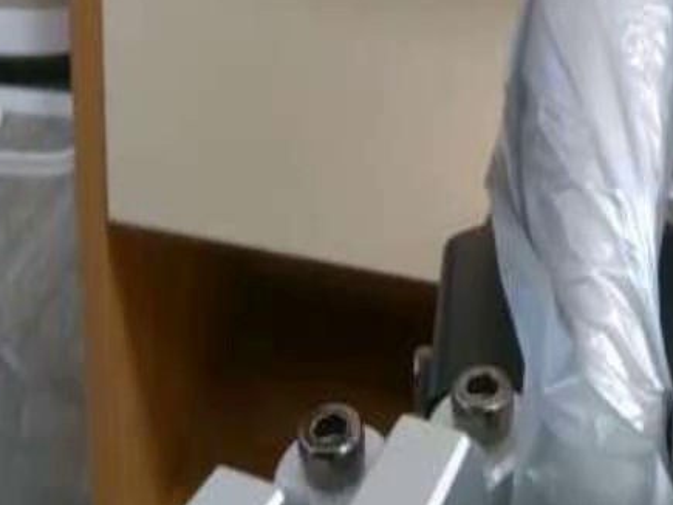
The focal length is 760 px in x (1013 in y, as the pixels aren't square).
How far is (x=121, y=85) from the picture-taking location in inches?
12.97

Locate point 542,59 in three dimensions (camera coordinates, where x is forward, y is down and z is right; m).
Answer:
(0.092, -0.018, 0.026)

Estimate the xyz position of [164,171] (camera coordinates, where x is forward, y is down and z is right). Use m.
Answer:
(0.343, -0.027, -0.071)

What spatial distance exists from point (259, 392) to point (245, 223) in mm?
270

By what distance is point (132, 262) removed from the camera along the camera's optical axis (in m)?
0.397

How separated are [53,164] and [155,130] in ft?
2.046

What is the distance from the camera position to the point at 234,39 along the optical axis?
31.4 cm

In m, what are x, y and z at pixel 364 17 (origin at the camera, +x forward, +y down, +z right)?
(0.302, -0.070, 0.012)

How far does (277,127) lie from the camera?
32.7cm

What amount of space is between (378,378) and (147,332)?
0.777ft

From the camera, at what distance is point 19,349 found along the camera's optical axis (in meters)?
0.719

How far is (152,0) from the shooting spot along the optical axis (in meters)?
0.313

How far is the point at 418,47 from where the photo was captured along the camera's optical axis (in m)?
0.303

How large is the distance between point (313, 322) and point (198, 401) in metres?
0.125

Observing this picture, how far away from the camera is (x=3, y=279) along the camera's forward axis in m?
0.779

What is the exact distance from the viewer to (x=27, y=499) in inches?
19.92
